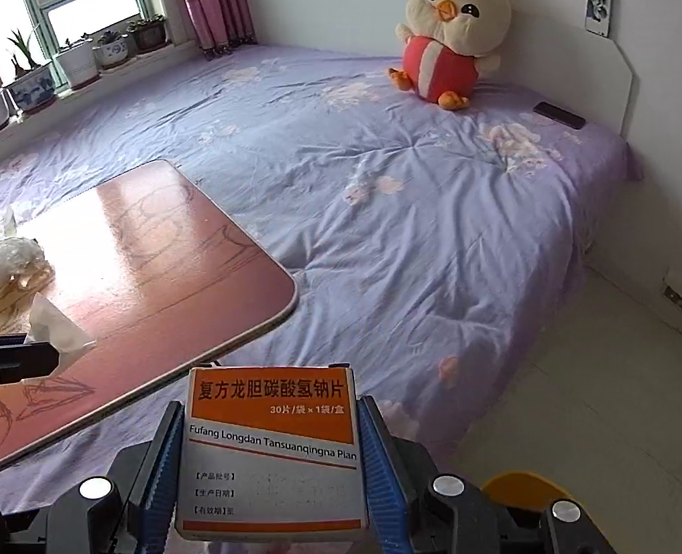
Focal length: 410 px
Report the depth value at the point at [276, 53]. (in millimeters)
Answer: Roughly 1749 millimeters from the viewpoint.
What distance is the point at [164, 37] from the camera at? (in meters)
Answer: Somewhere near 1.692 meters.
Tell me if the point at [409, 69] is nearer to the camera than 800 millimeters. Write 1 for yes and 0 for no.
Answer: 0
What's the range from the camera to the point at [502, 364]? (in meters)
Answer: 0.559 meters.
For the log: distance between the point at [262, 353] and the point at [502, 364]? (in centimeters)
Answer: roughly 34.8 centimeters
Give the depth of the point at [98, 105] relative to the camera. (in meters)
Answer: Somewhere near 1.543 meters.
